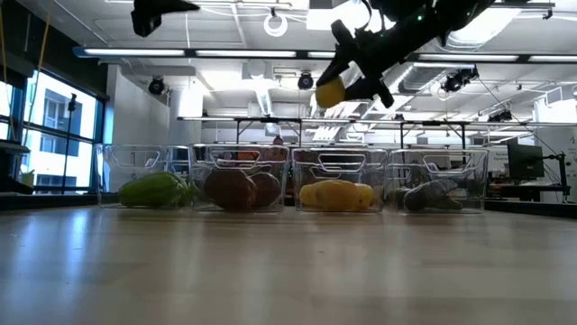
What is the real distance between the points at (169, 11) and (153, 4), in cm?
2.2
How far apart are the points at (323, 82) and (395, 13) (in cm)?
15.9
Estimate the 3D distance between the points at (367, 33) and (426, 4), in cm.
10.0
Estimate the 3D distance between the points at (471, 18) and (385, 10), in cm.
13.4
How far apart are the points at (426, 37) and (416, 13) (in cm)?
4.1
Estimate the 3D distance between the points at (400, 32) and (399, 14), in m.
0.047
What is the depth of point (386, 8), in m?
0.486
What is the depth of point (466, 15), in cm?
45.1
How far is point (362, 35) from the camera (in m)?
0.523
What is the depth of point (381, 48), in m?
0.479
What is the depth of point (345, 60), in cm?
49.2
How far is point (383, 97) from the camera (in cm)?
53.1
